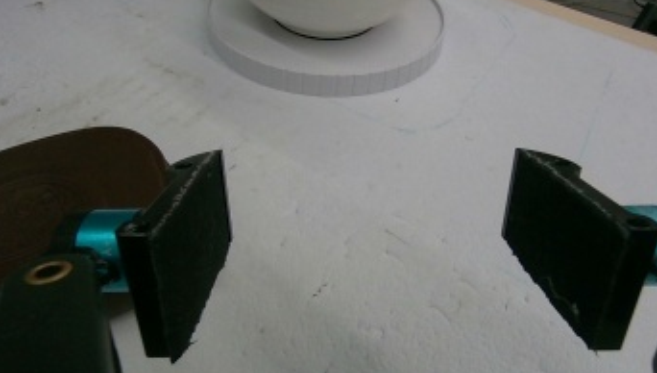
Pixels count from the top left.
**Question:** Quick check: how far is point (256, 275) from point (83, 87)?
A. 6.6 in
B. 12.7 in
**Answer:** A.

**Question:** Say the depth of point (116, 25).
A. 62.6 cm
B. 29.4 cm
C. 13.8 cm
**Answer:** B.

